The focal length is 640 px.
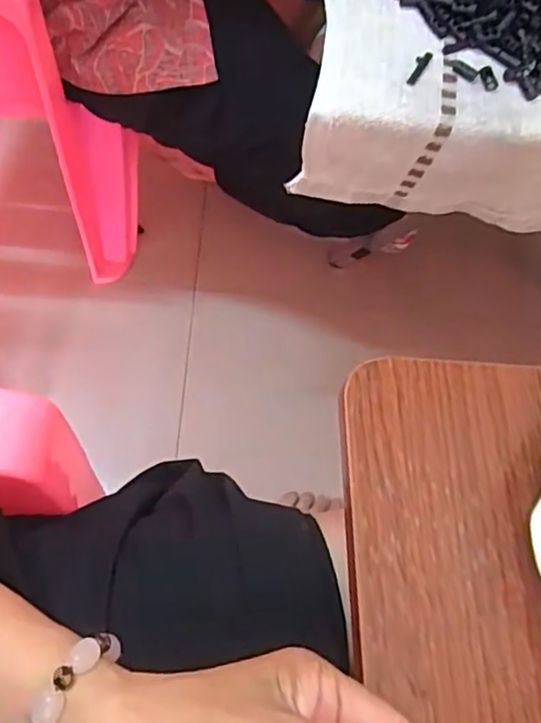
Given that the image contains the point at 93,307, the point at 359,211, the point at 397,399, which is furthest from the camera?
the point at 93,307

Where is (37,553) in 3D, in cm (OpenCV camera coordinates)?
(-14.4, 11.6, 38.9)

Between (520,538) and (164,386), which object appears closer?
(520,538)

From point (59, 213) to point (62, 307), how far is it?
0.515 feet

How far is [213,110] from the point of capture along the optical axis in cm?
60.5

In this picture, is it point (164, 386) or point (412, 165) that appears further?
point (164, 386)

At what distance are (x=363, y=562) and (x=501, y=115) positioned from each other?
1.103 feet

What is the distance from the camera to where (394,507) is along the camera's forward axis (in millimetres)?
339

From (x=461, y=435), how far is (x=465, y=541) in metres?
0.052

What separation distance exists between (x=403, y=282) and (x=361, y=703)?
0.787 metres

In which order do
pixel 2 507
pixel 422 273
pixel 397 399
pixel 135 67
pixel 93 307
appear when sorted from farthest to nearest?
pixel 422 273
pixel 93 307
pixel 135 67
pixel 2 507
pixel 397 399

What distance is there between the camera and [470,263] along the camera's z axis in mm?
971

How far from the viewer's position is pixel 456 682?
1.021 ft

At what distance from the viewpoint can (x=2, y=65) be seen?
0.562 metres

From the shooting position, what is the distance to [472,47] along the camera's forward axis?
488 mm

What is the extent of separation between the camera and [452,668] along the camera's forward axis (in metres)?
0.313

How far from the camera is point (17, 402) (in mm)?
346

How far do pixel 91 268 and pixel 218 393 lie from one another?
0.843 ft

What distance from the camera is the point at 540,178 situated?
0.517 metres

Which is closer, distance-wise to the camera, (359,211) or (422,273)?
(359,211)

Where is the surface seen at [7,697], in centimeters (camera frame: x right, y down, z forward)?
(-10.1, 12.7, 24.7)

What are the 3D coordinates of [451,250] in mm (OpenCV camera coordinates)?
(257, -167, 958)
